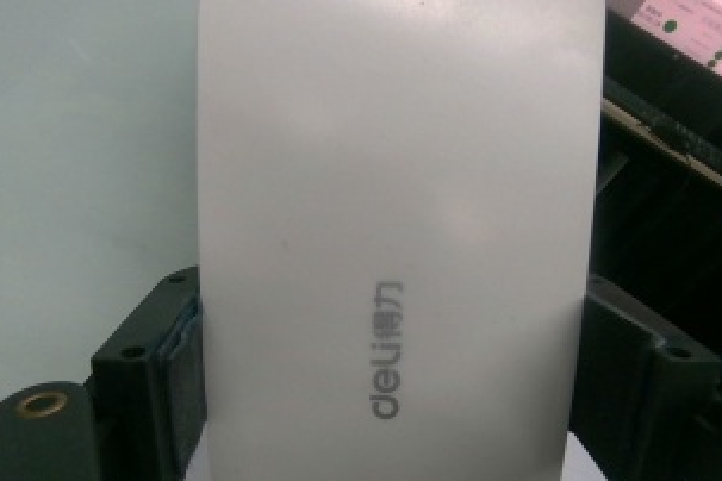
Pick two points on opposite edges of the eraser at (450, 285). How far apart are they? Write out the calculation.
Physical size ≈ 6.3 cm
Edges: (203, 285), (584, 285)
Size in the image = 584 - 203 = 381 px
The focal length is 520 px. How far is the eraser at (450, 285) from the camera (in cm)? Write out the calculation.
Distance from the camera = focal length · physical size / size in the image = 520 · 6.3 / 381 = 8.6 cm
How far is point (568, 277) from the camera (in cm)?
8.5
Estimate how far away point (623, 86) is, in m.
1.43
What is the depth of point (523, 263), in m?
0.09
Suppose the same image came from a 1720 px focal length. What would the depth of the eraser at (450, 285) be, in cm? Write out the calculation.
Distance from the camera = focal length · physical size / size in the image = 1720 · 6.3 / 381 = 28.4 cm
